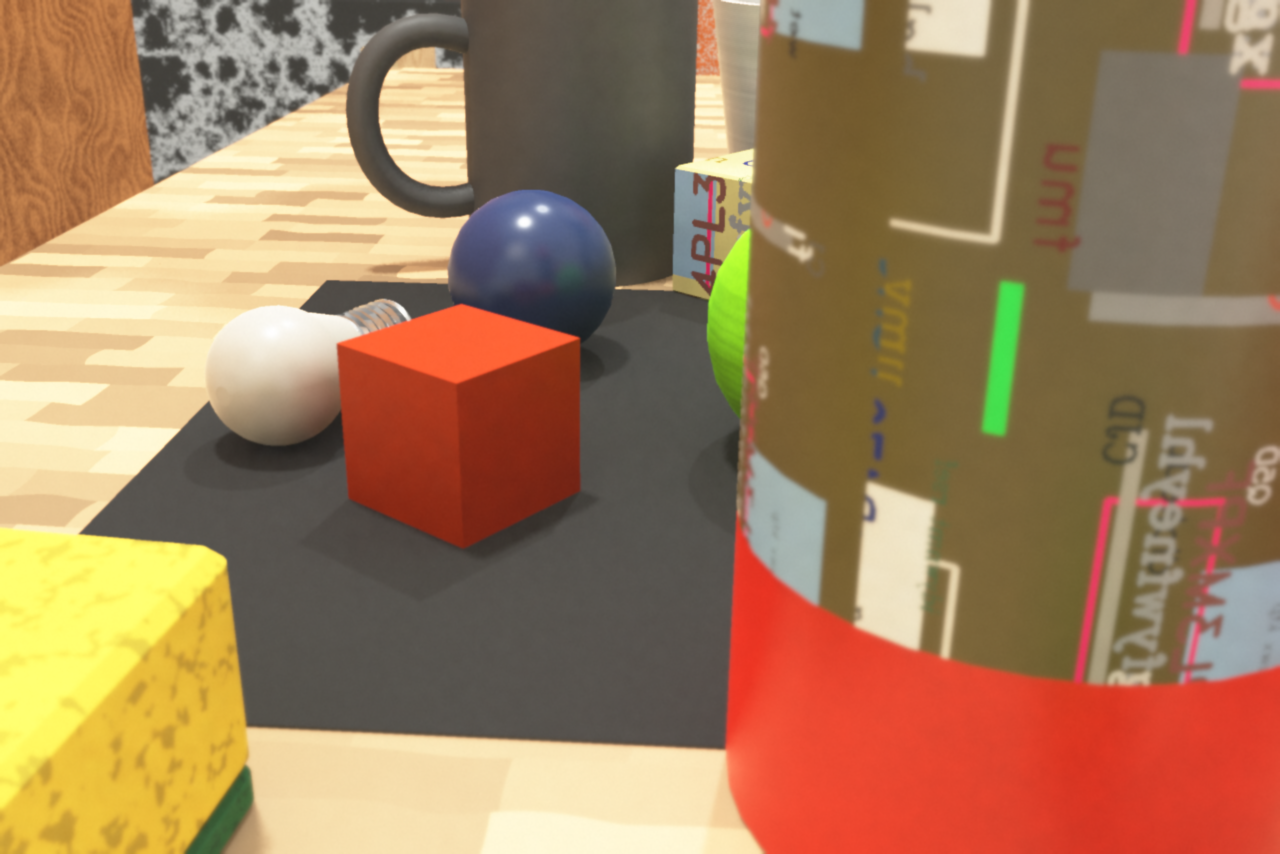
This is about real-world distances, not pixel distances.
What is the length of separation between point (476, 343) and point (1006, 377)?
5.66 inches

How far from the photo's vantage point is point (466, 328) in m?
0.26

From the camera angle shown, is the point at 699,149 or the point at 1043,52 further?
the point at 699,149

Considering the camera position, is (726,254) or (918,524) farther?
(726,254)

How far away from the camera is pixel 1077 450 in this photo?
12.8 centimetres

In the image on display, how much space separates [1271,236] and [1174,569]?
0.03 metres

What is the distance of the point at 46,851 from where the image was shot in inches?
5.12

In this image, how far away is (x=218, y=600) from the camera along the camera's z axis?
0.16m

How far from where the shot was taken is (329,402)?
281 millimetres

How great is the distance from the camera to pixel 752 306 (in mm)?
157

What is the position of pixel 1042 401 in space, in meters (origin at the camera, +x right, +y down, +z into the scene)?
(0.039, -0.002, 0.127)

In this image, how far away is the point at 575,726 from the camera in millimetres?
197

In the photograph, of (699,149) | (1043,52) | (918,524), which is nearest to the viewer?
(1043,52)

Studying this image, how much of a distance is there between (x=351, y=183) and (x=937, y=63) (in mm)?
442

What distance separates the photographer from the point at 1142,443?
127 mm

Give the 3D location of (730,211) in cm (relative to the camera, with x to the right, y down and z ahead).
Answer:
(2.6, -6.1, 37.7)

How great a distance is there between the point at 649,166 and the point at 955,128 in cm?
28.1
